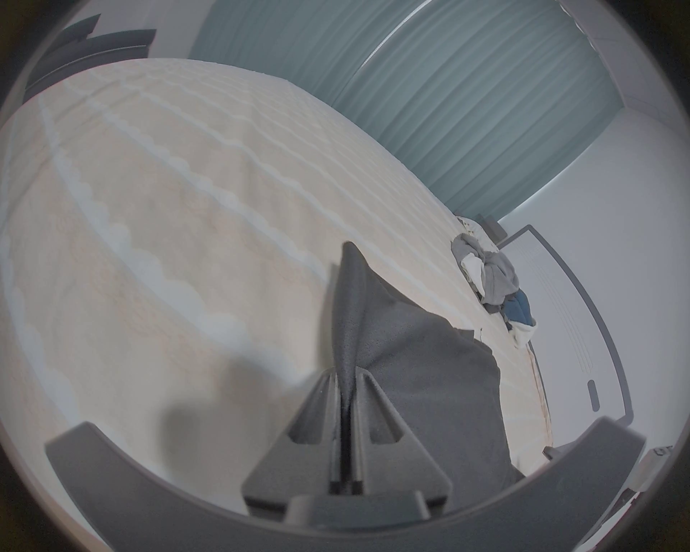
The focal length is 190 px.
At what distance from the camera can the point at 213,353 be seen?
0.070 m

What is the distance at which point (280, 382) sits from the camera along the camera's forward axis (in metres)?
0.081

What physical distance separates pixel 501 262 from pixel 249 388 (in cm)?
60.3

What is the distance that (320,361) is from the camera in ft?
0.327

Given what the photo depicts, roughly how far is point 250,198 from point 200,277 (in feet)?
0.265

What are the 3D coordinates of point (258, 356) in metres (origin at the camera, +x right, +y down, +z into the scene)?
(-0.042, 0.039, 0.081)

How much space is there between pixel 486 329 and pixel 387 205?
34.0 cm

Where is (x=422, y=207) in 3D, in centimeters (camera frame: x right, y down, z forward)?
(23.9, -21.2, 52.8)

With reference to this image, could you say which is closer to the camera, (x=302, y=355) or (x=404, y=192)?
(x=302, y=355)

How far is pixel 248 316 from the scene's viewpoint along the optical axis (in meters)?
0.089

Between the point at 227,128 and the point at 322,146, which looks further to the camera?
the point at 322,146

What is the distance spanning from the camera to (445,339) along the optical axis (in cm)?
16.3

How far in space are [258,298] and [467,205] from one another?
1890mm

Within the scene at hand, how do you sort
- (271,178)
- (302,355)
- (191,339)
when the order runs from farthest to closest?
1. (271,178)
2. (302,355)
3. (191,339)

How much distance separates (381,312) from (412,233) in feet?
0.755

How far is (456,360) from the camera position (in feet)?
0.543

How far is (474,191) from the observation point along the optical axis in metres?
1.322

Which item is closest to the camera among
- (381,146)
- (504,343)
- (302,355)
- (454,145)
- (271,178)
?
(302,355)

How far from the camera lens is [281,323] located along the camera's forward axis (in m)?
0.098

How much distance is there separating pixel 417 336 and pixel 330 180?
0.715ft

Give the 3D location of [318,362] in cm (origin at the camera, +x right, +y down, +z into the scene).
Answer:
(-1.5, 4.8, 9.9)

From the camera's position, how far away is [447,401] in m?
0.133
